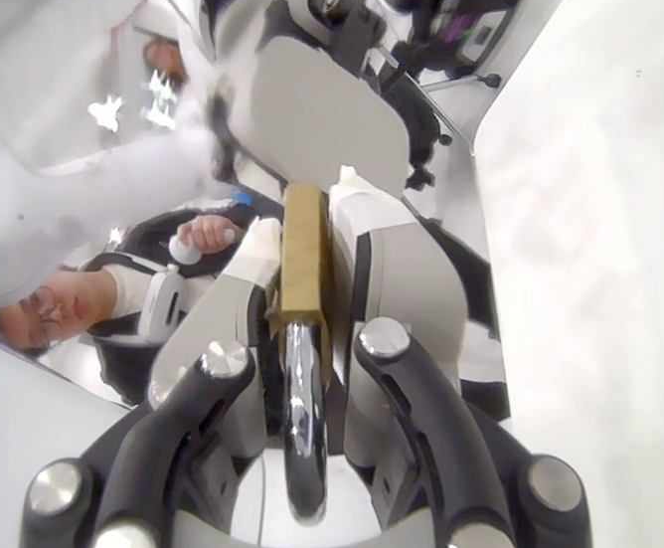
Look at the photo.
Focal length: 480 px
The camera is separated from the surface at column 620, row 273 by 27.8 centimetres.
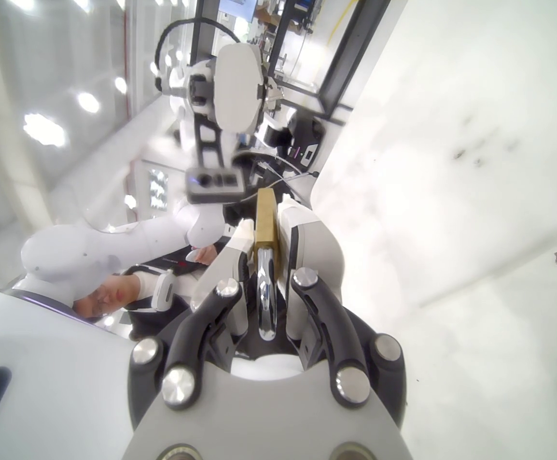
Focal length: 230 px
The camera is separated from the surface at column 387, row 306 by 26.6 centimetres.
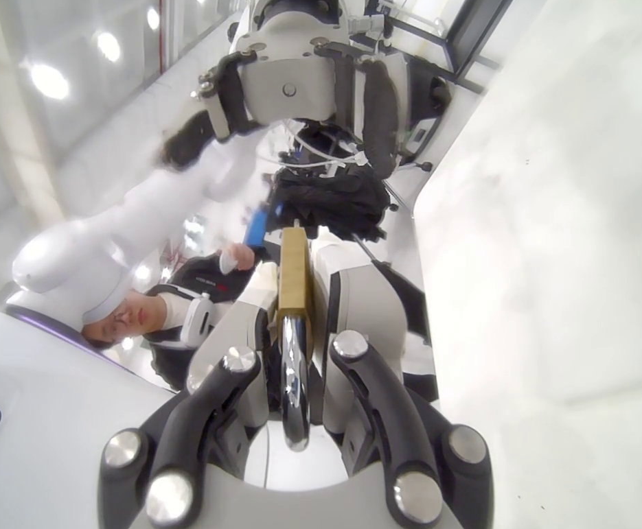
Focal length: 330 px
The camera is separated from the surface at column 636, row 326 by 18.0 centimetres.
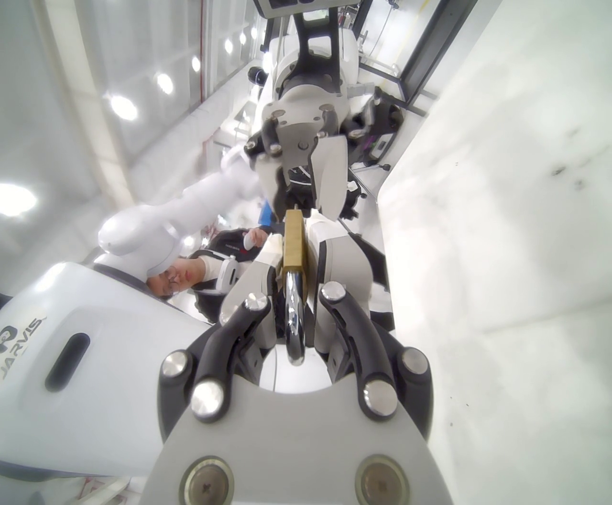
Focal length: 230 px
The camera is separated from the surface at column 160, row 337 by 32.6 centimetres.
